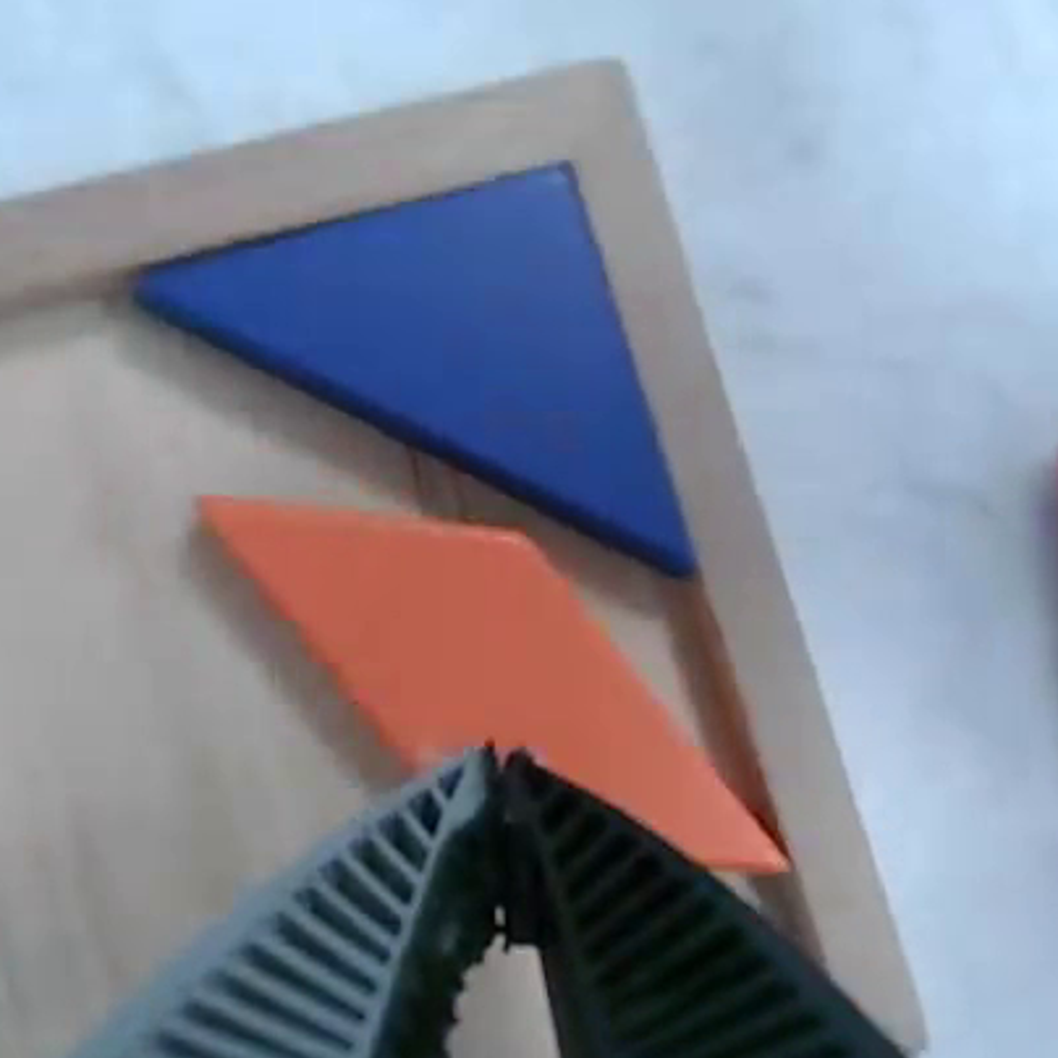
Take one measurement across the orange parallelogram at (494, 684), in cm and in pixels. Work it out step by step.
Real size ≈ 2.6 cm
Edges: (403, 761), (588, 606)
Apparent size = √((588 − 403)² + (761 − 606)²) = 241 px
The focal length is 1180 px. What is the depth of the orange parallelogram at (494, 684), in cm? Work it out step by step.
Depth = focal length × real size ÷ apparent size = 1180 × 2.6 ÷ 241 = 12.7 cm
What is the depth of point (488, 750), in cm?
12.5
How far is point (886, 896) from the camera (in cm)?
13.5
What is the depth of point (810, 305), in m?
0.143
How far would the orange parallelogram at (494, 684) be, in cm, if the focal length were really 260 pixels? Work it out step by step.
Depth = focal length × real size ÷ apparent size = 260 × 2.6 ÷ 241 = 2.8 cm
